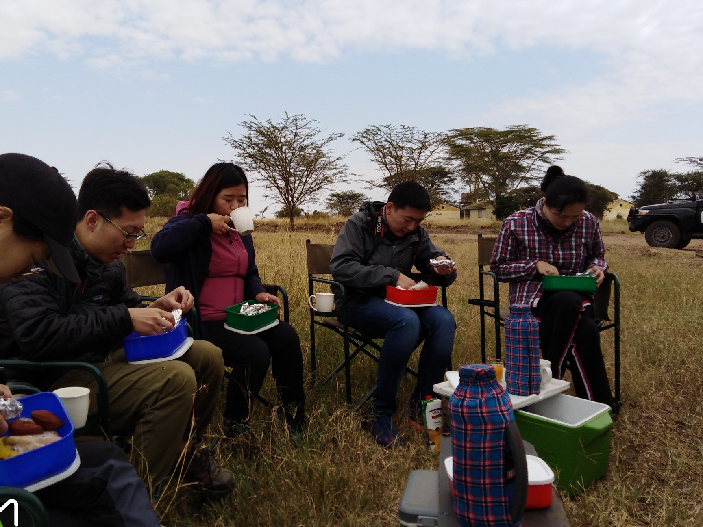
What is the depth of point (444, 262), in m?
3.11
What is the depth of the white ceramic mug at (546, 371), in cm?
235.5
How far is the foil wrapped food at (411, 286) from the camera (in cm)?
296.1
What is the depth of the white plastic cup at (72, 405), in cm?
168.4
